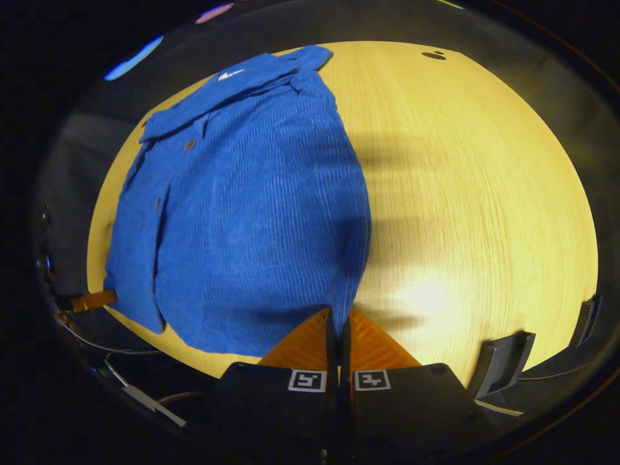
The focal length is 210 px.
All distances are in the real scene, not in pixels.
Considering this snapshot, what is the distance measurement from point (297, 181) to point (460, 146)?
0.170 meters

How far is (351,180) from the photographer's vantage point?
0.159m

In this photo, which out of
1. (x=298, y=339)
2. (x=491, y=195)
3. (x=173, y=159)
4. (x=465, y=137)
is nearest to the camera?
(x=298, y=339)

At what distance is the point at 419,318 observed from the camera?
12.5cm

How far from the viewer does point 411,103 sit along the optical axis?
185 millimetres

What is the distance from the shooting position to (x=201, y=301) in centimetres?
16.1

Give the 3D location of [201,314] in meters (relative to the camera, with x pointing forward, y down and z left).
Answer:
(0.158, 0.083, 0.102)

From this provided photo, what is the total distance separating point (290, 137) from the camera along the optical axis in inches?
7.16

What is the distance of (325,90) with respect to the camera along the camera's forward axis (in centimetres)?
19.8

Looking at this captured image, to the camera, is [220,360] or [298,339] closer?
[298,339]

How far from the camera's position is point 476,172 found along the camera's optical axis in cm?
14.2

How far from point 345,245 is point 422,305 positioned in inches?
3.05

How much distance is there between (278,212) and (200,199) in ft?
0.314

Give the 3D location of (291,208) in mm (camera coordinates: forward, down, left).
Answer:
(163, -21, 15)

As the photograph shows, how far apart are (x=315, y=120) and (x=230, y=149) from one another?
9.8 centimetres

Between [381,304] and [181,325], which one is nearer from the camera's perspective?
[381,304]

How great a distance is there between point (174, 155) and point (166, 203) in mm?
108

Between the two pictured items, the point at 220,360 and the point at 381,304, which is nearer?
the point at 381,304

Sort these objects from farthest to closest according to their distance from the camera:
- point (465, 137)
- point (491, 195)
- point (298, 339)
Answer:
point (465, 137)
point (491, 195)
point (298, 339)

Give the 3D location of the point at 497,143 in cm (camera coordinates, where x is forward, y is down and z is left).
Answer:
(14.2, -12.3, -21.1)

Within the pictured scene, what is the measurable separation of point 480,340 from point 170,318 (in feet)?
0.972

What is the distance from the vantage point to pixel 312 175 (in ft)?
0.546

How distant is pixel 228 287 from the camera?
158 mm
